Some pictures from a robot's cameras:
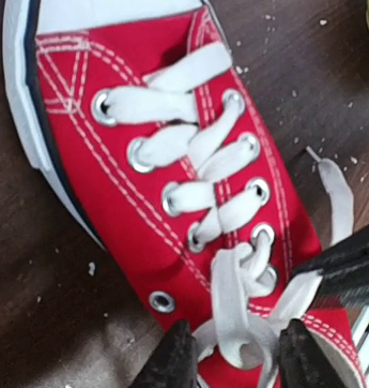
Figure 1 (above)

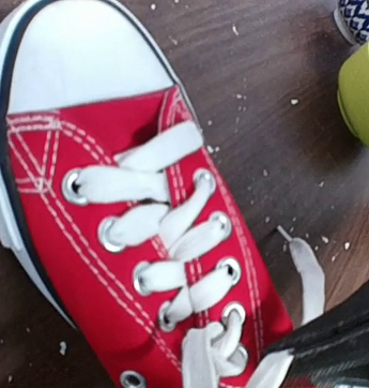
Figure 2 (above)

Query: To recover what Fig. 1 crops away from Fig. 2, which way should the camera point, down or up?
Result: up
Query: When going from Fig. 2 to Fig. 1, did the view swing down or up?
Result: down
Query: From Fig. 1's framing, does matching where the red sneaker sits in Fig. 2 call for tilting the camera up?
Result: yes
